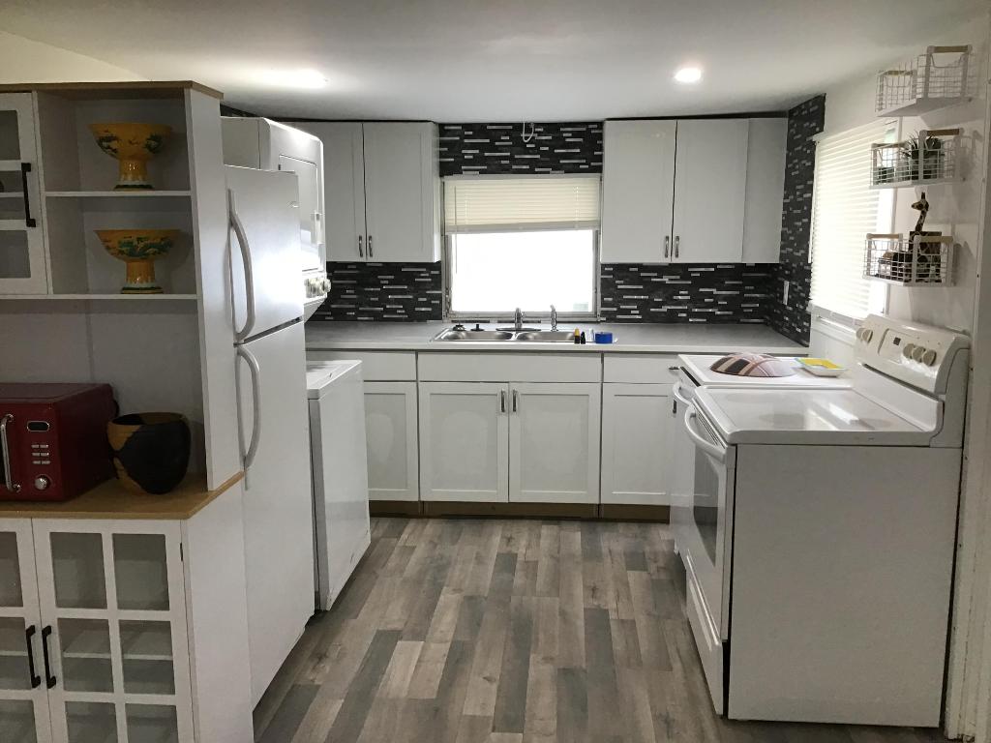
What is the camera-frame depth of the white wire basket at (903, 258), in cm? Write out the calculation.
Opposite edges: (864, 258), (953, 258)
Physical size across the view ≈ 29.4 cm
Size in pixels = 953 - 864 = 89 px
Focal length ≈ 890 px
Distance = focal length * physical size / size in pixels = 890 * 29.4 / 89 = 294.0 cm
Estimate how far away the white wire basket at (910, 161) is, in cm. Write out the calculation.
Opposite edges: (870, 152), (961, 143)
Physical size across the view ≈ 29.8 cm
Size in pixels = sqrt((961 - 870)^2 + (152 - 143)^2) = 91 px
Distance = focal length * physical size / size in pixels = 890 * 29.8 / 91 = 291.5 cm
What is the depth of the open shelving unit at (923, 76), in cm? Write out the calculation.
Opposite edges: (877, 80), (969, 80)
Physical size across the view ≈ 29.3 cm
Size in pixels = 969 - 877 = 92 px
Distance = focal length * physical size / size in pixels = 890 * 29.3 / 92 = 283.4 cm
